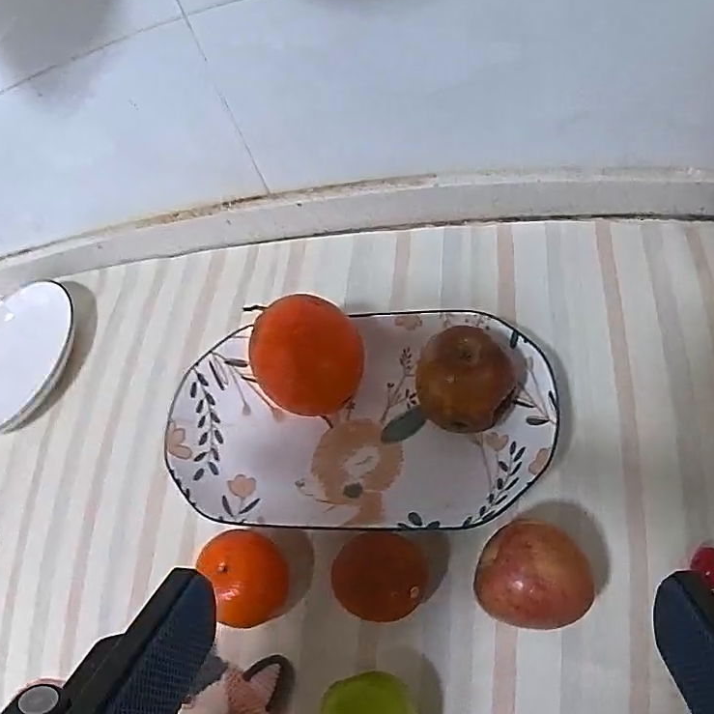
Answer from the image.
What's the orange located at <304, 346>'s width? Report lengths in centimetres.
7.5 centimeters
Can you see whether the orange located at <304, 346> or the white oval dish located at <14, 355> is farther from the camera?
the white oval dish
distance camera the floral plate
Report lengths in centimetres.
39.2 centimeters
